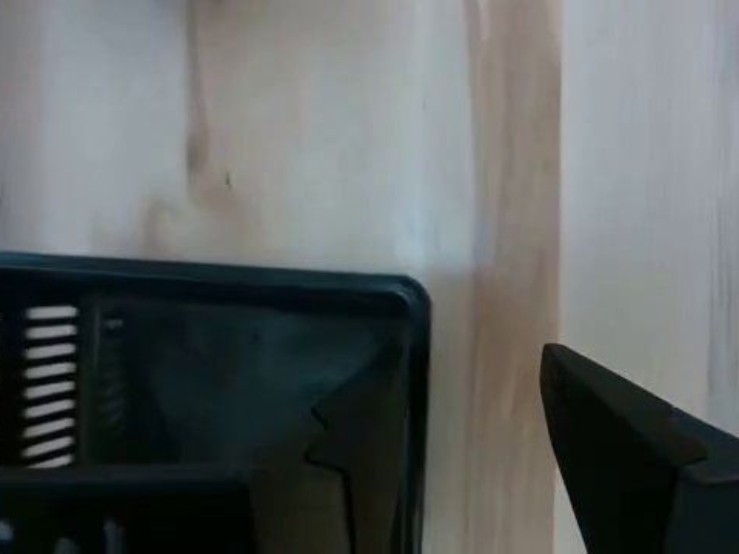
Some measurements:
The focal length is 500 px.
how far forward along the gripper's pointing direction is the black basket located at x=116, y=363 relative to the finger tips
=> Approx. 68 millimetres
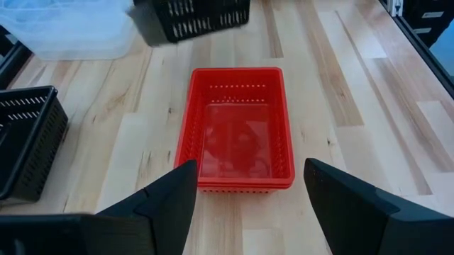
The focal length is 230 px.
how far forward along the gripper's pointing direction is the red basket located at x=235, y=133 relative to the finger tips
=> Approx. 203 millimetres
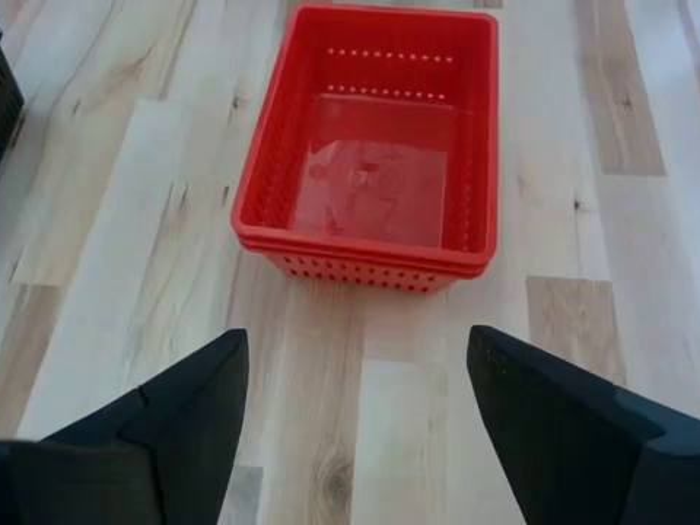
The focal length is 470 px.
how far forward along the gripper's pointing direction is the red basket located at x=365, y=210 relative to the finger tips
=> Approx. 183 millimetres
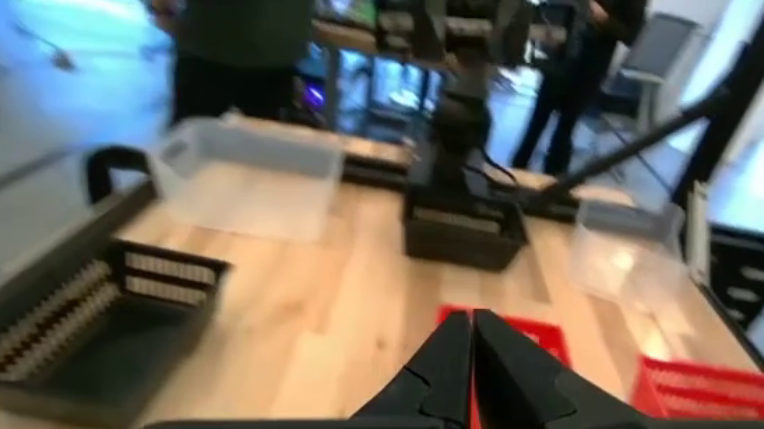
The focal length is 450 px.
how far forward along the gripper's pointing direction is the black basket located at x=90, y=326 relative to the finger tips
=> Approx. 229 millimetres
